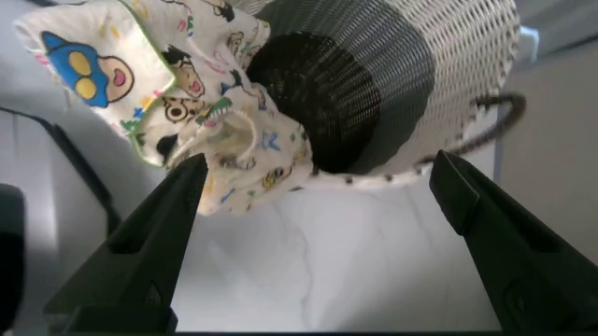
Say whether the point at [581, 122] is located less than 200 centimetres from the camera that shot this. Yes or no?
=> Yes
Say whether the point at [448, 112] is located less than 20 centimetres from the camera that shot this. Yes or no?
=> No
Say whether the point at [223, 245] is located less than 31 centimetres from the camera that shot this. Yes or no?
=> No
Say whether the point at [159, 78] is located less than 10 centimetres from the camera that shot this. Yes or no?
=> No
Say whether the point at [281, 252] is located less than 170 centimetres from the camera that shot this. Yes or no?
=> Yes
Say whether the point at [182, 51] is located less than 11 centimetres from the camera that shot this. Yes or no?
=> No
